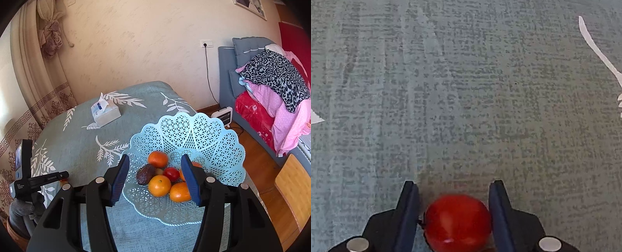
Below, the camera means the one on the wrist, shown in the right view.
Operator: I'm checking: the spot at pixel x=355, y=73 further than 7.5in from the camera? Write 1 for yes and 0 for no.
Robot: 0
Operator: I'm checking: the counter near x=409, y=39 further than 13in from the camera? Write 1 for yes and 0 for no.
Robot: 0
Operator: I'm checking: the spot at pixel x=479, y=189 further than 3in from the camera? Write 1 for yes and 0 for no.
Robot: 1
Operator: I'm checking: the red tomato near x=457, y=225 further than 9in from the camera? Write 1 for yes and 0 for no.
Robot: 0
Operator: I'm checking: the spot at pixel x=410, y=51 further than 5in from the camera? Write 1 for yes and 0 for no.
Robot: 1
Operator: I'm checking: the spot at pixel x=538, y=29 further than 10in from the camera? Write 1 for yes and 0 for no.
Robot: 0
